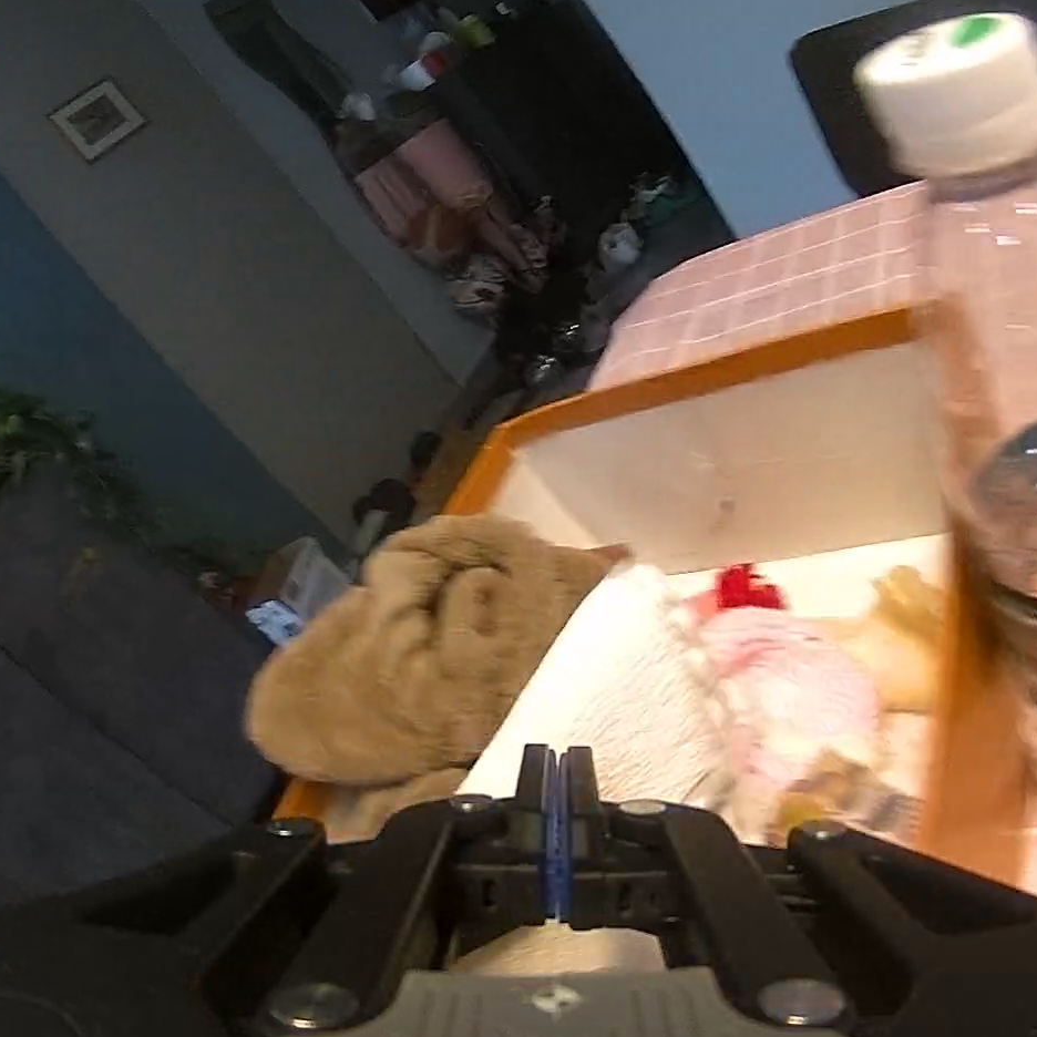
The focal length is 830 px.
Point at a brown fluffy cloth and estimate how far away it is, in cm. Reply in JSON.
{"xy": [403, 678], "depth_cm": 22.3}
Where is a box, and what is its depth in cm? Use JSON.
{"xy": [791, 448], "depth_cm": 31.8}
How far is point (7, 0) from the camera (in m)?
1.519
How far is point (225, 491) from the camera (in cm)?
198.8
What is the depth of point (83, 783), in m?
1.356
